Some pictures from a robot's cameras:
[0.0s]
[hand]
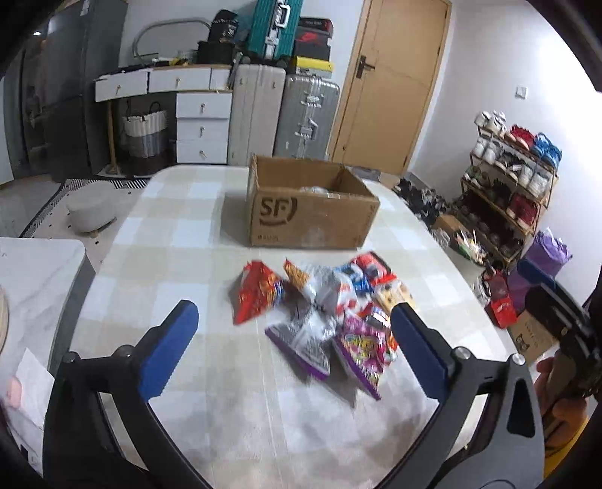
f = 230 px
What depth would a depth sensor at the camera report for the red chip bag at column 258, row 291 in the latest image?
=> Around 31.5 centimetres.
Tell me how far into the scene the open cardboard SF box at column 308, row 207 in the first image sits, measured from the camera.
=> Around 38.4 centimetres.
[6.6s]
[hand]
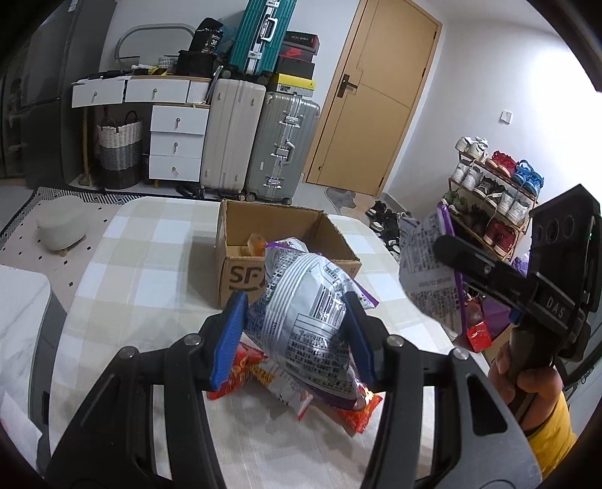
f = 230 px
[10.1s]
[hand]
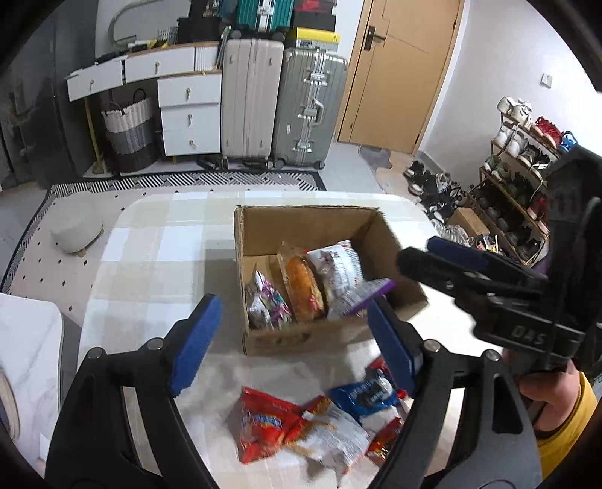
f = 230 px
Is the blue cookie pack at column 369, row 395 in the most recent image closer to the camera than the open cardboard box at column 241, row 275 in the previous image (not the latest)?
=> Yes.
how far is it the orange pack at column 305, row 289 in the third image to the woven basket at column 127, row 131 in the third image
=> Around 144.8 centimetres.
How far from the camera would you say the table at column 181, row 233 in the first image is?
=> Around 39.9 centimetres.
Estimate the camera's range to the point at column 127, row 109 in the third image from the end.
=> Around 123.6 centimetres.
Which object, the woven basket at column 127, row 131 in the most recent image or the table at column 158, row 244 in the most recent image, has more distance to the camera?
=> The woven basket.
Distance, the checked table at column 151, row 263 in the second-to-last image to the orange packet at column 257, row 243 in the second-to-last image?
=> Around 21.9 centimetres.
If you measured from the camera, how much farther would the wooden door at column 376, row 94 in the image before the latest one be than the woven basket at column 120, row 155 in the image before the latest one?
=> Around 68.5 centimetres.
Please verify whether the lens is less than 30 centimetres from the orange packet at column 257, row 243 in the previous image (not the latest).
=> No.
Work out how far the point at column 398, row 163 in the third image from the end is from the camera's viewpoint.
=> Around 238.2 centimetres.
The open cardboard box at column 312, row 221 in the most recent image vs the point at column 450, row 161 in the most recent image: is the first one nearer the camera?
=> Yes.
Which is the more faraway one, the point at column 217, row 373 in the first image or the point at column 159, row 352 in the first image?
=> The point at column 217, row 373 in the first image.
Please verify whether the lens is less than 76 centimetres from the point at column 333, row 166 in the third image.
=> No.
